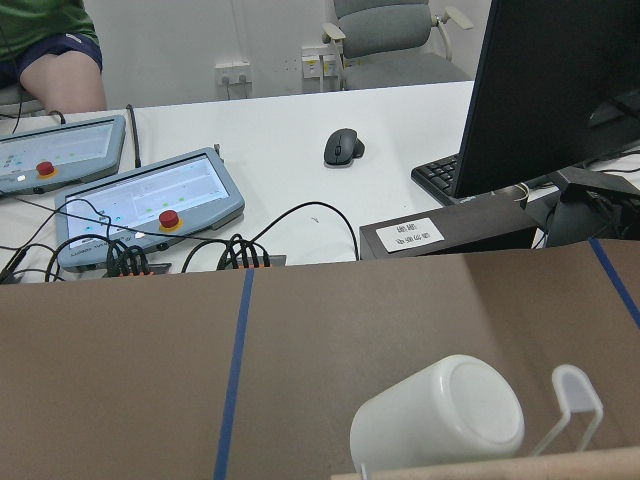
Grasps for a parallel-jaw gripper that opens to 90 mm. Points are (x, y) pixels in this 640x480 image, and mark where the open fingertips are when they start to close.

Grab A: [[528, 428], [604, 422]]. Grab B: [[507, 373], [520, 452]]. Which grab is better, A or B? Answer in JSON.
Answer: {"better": "A", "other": "slips"}

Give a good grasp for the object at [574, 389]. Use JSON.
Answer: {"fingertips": [[522, 390], [605, 440]]}

